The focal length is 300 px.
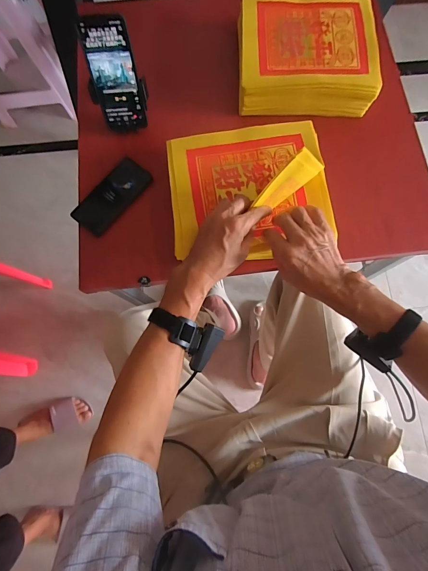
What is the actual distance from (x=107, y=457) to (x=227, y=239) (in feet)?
0.969

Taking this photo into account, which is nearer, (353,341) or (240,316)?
(353,341)

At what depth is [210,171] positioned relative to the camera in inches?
20.45

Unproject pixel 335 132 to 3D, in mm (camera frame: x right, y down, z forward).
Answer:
(265, -332, 641)

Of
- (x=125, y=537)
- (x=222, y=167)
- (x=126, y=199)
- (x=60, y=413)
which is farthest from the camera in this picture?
(x=60, y=413)

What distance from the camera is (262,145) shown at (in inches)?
20.91

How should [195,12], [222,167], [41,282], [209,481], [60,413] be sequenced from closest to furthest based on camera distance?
[209,481] → [222,167] → [195,12] → [60,413] → [41,282]

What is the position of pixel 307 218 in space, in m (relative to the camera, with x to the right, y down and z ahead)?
(0.134, -0.095, 0.420)

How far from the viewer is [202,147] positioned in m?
0.535

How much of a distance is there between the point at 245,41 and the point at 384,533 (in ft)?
2.451

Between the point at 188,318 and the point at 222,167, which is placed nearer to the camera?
the point at 188,318

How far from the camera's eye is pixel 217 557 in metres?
0.227

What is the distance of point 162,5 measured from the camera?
0.659 metres

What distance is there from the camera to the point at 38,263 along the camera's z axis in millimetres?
1122

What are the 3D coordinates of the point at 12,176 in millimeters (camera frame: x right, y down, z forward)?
(-799, -431, 1210)

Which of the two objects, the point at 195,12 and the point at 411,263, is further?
the point at 411,263

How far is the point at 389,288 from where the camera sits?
1.080 metres

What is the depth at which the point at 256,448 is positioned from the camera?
1.619ft

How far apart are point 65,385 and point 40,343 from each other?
16.9 centimetres

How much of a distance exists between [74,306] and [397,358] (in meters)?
1.046

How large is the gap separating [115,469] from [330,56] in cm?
74.6

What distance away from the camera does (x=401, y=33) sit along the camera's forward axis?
1.402m

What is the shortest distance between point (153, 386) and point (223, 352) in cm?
67.1
